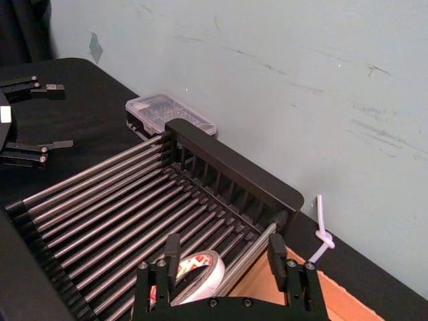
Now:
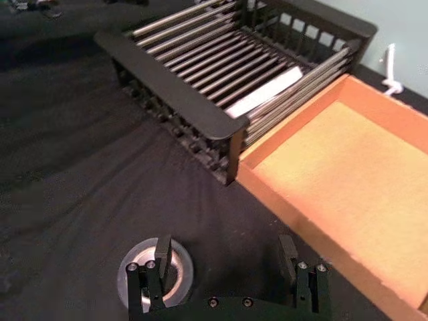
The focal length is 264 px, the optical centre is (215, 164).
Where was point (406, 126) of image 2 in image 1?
[344, 306]
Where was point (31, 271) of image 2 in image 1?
out of view
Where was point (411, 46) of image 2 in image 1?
[337, 200]
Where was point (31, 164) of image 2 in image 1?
out of view
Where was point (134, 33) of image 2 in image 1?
[25, 200]
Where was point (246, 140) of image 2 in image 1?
out of view
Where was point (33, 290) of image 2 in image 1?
out of view
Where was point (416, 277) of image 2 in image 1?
out of view
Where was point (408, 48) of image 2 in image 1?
[335, 202]
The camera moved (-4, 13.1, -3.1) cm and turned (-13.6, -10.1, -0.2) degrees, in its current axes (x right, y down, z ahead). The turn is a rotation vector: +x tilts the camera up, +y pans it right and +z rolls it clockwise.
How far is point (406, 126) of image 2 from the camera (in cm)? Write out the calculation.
Match in image 1: (344, 306)
Lens distortion: small
Corrected for the turn = (344, 306) rotated by (13.6, 10.1, 0.2) degrees = (391, 244)
Shift in y = 244 - 126 = 118 px
Pixels from centre = 244 - 164 = 80 px
Depth = (focal length · move down - pixels from centre · move ahead) / shift = (264 · 13.1 - 80 · (-3.1)) / 118 = (3458.4 - (-248)) / 118 = 3706.4 / 118 = 31.4 cm
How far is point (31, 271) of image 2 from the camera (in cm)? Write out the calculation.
Match in image 1: out of view, so can't triangulate
Depth by eye ≈ 23.2 cm
